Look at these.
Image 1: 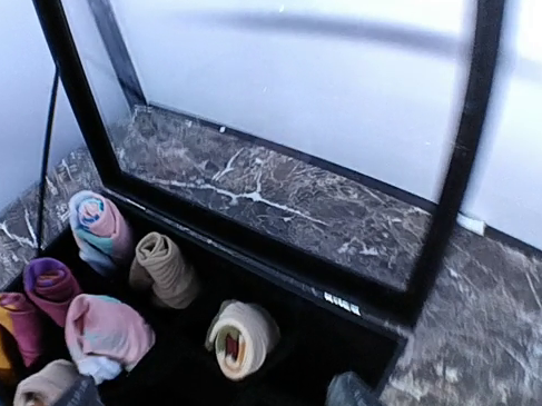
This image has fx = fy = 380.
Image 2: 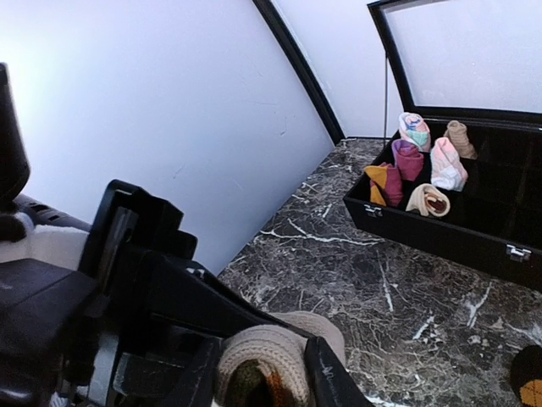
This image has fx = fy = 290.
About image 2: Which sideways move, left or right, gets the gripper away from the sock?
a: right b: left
b

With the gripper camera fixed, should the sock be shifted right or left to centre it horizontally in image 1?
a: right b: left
a

